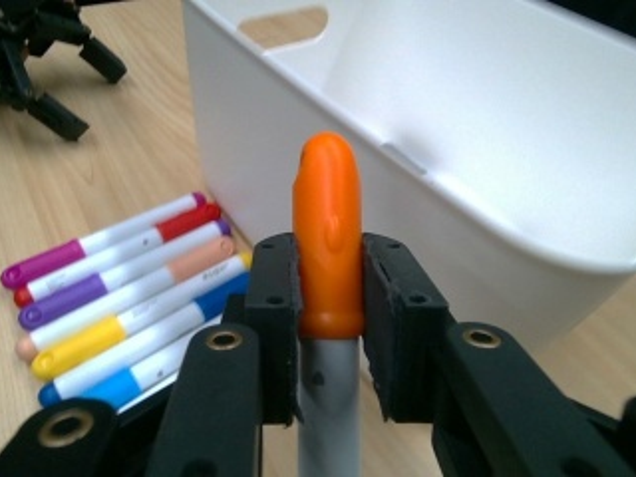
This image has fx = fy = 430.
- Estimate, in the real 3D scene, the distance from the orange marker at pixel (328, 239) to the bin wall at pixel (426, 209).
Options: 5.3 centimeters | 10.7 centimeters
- 5.3 centimeters
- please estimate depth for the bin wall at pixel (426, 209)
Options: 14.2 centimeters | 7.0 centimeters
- 14.2 centimeters
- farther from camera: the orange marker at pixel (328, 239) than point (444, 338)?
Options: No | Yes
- Yes
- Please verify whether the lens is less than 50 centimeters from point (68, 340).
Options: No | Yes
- Yes
